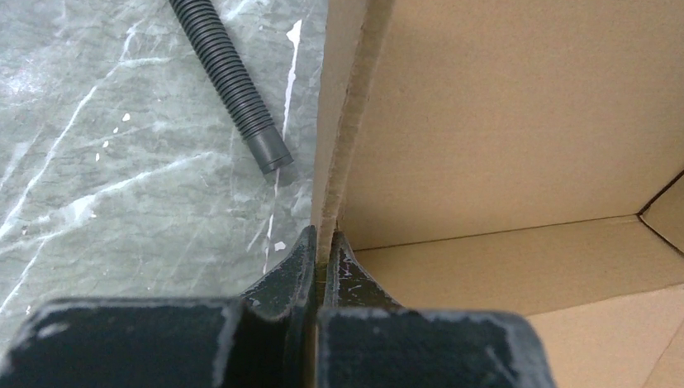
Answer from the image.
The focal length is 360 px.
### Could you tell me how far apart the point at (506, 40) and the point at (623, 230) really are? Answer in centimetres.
19.1 centimetres

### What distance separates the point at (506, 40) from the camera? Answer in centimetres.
14.3 centimetres

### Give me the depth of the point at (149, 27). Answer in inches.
9.2 inches

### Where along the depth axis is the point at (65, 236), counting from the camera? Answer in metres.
0.203 metres

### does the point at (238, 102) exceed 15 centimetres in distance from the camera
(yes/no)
Yes

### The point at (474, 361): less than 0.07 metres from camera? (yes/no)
Yes

